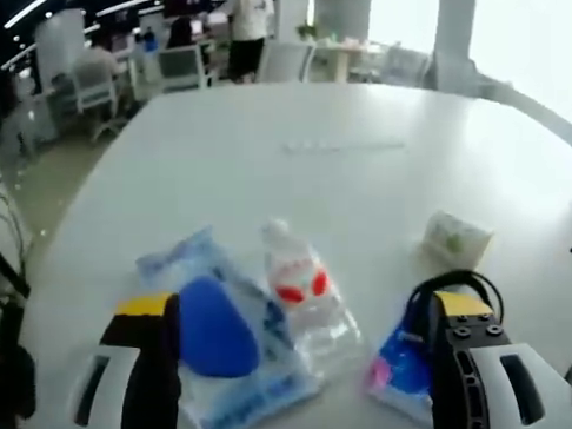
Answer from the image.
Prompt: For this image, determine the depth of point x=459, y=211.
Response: Close to 34.1 centimeters.

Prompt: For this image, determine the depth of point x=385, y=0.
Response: Close to 261.8 centimeters.

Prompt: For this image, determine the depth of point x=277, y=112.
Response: Close to 63.6 centimeters.

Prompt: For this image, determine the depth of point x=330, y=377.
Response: Close to 18.4 centimeters.

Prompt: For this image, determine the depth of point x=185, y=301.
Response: Close to 22.1 centimeters.

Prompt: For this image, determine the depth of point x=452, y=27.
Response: Close to 173.9 centimeters.

